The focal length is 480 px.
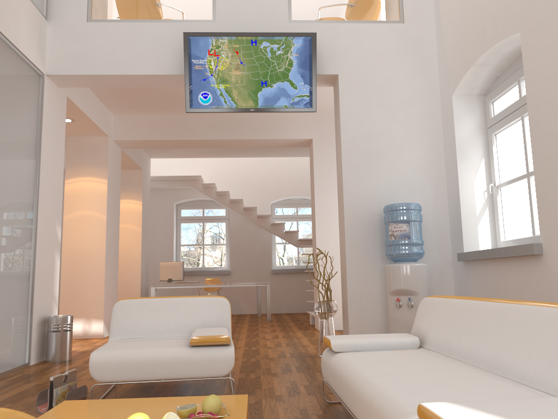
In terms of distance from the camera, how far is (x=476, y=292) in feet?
14.8

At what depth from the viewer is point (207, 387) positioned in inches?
142

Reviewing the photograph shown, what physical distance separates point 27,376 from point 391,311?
3.32 m

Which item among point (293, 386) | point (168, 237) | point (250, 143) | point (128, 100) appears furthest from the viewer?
point (168, 237)

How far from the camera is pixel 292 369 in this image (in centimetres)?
424

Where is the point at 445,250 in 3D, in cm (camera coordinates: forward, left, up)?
(508, -175, -43)

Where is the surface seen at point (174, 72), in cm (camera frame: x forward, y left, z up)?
(522, 113, 148)

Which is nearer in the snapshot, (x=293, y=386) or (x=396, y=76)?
(x=293, y=386)

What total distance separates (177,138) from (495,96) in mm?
4710

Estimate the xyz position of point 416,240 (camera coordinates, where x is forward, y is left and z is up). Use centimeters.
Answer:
(464, -132, -30)

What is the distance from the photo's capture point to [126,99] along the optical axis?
6947 millimetres

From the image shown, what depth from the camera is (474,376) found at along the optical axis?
6.53 ft

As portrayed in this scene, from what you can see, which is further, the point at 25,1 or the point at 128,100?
the point at 128,100

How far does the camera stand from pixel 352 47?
5.36 m

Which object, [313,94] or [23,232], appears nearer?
[23,232]

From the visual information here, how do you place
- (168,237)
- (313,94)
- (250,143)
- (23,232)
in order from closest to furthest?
(23,232) → (313,94) → (250,143) → (168,237)

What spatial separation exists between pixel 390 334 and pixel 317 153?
500cm

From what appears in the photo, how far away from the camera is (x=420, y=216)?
473 centimetres

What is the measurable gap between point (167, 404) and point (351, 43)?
4271 mm

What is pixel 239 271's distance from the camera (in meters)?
11.3

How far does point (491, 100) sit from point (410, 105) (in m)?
0.83

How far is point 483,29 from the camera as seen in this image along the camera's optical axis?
430 cm

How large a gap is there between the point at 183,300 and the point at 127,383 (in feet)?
2.87
